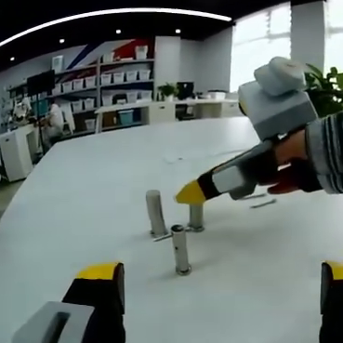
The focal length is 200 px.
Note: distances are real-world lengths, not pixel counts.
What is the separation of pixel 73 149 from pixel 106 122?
4.138 meters

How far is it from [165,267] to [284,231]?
17.0cm

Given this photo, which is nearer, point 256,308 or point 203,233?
point 256,308

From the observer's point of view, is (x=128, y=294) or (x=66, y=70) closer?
(x=128, y=294)

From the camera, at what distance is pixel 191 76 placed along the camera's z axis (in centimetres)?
531.9

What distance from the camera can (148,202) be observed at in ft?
0.782

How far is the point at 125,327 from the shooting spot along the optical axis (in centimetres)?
13.9

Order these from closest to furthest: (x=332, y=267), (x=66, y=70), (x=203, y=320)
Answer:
(x=332, y=267)
(x=203, y=320)
(x=66, y=70)

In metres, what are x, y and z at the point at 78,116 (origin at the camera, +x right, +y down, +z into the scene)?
(-2.483, -1.398, 4.607)

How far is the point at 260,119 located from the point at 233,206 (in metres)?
0.183

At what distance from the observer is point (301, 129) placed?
5.88 inches

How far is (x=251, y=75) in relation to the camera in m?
3.473

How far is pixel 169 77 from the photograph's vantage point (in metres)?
5.063

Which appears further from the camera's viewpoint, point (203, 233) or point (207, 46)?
point (207, 46)

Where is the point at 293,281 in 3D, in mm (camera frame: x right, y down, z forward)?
(124, 120, 157)

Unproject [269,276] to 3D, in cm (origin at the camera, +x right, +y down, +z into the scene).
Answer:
(10.1, 11.5, 17.2)

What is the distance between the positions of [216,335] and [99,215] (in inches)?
10.06

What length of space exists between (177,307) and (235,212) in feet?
0.587

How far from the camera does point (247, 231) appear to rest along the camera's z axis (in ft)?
0.806

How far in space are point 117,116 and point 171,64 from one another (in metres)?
2.101

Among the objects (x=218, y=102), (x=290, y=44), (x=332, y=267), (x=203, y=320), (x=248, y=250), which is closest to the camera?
(x=332, y=267)

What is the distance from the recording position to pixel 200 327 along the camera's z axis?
0.134 m

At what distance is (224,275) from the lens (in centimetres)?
18.7
